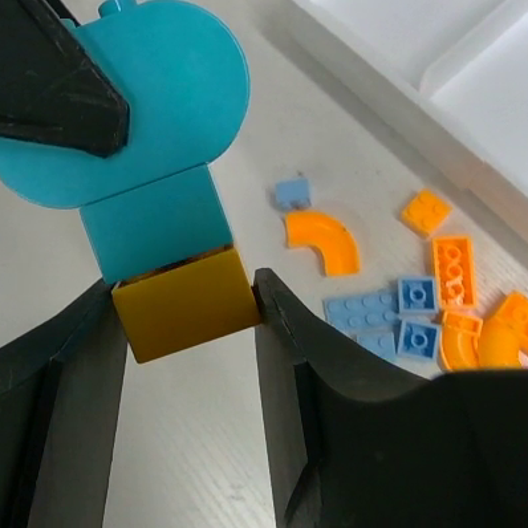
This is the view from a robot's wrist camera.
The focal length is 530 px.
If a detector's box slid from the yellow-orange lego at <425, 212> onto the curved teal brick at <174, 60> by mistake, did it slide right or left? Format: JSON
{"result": "left"}
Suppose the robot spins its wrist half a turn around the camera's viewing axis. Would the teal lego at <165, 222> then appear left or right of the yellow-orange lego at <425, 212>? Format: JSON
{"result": "right"}
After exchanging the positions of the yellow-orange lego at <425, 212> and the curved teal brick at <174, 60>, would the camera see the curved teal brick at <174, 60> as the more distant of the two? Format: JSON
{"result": "yes"}
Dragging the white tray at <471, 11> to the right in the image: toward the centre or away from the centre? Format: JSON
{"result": "away from the centre"}
